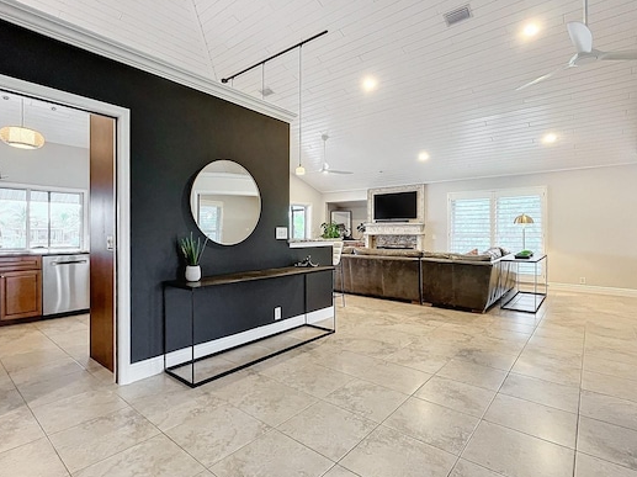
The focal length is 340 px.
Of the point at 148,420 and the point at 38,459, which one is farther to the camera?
the point at 148,420

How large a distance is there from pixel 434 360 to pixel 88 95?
3579 millimetres

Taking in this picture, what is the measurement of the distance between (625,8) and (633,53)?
128 centimetres

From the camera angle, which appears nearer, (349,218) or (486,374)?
(486,374)

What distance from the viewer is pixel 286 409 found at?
2.26 m

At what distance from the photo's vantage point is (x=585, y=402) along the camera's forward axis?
2.44m

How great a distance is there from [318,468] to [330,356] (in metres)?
1.58

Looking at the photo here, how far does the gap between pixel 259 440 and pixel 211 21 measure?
4292 millimetres

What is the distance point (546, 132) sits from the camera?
19.4ft

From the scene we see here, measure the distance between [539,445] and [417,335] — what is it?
6.65ft

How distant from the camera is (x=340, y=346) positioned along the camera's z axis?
3554 mm

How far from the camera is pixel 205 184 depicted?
10.5 ft

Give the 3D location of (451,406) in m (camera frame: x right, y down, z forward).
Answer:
(0.90, 1.15, 2.36)

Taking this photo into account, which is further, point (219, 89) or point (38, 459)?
point (219, 89)

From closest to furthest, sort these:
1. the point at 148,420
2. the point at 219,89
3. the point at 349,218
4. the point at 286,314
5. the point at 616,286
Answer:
the point at 148,420
the point at 219,89
the point at 286,314
the point at 616,286
the point at 349,218

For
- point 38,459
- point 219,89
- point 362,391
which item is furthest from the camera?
point 219,89

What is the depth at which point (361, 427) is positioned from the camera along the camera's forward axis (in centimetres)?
207

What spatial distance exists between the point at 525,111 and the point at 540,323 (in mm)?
3142

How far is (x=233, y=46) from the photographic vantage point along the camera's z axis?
4.32 metres

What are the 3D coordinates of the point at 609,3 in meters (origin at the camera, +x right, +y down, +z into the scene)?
(2.79, -2.26, 3.49)

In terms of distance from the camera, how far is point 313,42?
14.1 feet

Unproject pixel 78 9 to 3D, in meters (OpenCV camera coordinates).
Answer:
(-2.39, -2.26, 3.36)

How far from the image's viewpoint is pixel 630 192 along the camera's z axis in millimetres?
6584
